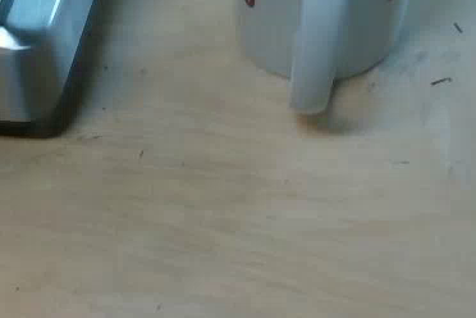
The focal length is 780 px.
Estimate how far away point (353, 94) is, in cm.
36.3
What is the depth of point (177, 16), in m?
0.404
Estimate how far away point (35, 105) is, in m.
0.351
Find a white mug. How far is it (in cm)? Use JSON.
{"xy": [328, 1], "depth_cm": 29.4}
